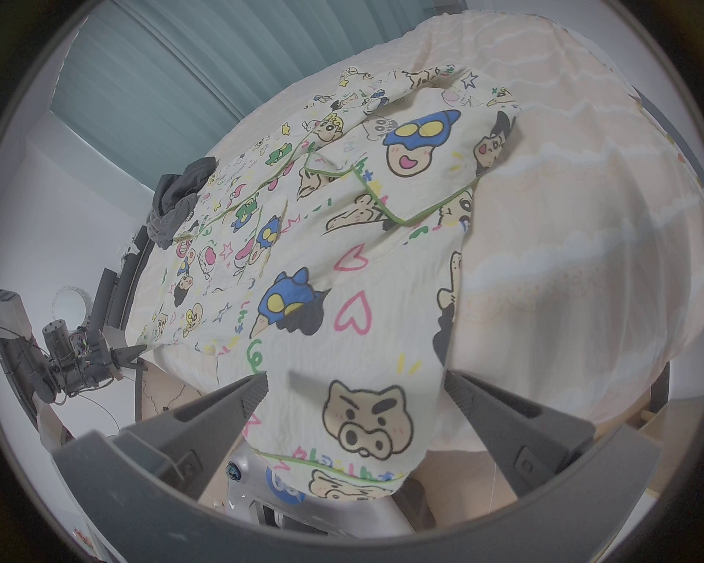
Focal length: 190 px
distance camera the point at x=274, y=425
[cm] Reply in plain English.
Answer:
Somewhere near 9.2 cm.
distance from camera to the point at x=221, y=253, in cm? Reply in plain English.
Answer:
Looks like 19.5 cm.
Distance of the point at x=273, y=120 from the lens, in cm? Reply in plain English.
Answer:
Roughly 43.4 cm.
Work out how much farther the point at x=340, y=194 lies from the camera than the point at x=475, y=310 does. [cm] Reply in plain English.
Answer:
The point at x=340, y=194 sits 4.2 cm further back.
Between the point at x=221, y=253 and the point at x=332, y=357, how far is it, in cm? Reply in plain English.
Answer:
Just about 18.8 cm.
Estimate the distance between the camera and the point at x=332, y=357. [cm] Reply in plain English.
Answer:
Maybe 9.7 cm.
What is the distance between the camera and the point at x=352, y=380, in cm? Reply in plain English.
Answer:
About 9.0 cm.
